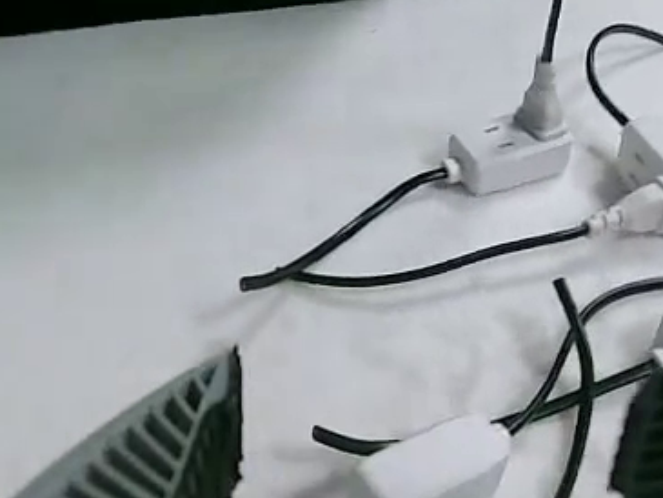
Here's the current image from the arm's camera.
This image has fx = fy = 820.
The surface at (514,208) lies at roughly 32.7 centimeters from the camera.
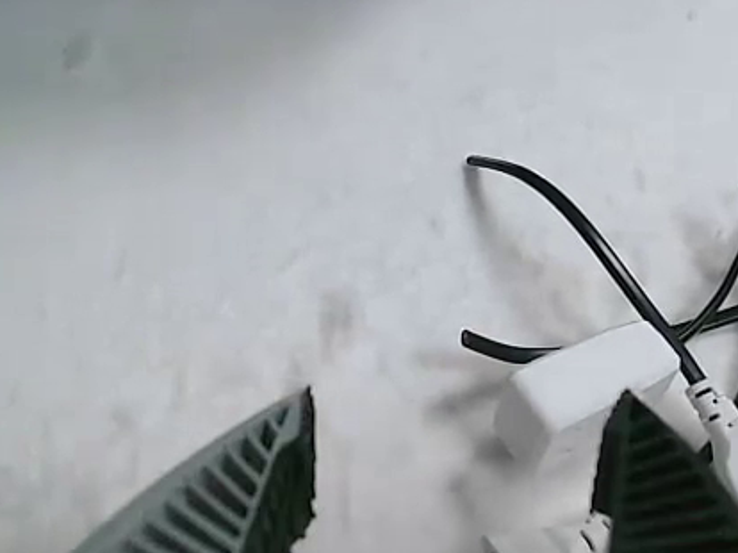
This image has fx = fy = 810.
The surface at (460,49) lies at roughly 29.5 centimeters from the camera.
